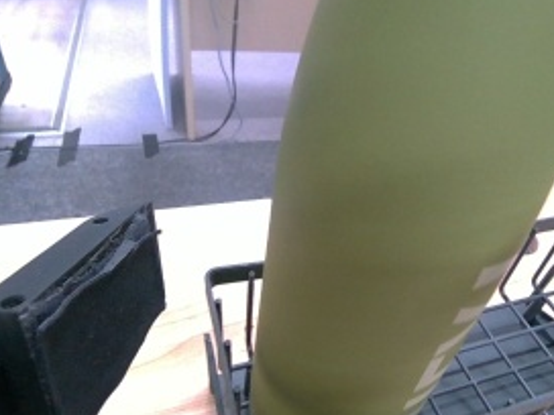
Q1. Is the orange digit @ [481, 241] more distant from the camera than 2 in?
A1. I can't tell, because I don't see any orange digit.

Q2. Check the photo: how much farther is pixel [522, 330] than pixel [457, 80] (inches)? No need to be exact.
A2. Looks like 7 in.

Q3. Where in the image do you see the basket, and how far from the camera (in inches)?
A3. [520, 365], 9 in

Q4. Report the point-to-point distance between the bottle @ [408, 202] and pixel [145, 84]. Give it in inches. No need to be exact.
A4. 79 in or so.

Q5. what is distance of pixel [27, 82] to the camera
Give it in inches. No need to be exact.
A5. 73 in or so.

